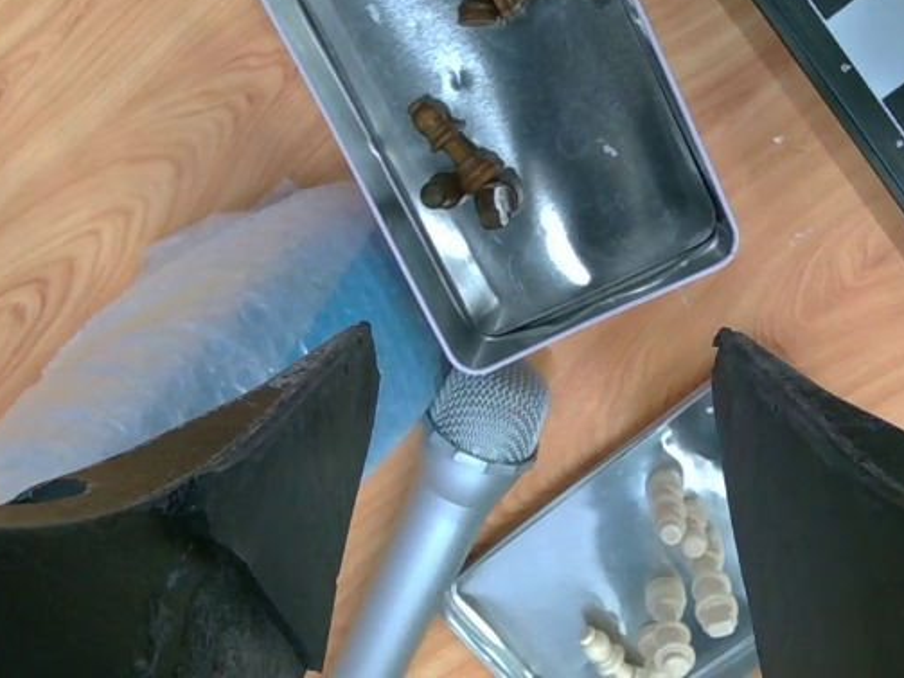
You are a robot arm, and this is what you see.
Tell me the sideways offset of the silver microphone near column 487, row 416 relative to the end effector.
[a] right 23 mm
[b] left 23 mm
[b]
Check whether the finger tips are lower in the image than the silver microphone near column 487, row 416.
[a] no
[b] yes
[a]
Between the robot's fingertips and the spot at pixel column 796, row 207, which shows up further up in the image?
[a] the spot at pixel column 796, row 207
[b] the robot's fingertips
[a]
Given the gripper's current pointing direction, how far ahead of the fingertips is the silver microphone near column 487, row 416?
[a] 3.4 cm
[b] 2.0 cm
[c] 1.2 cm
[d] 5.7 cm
[d]
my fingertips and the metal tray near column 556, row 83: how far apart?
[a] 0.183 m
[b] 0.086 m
[a]
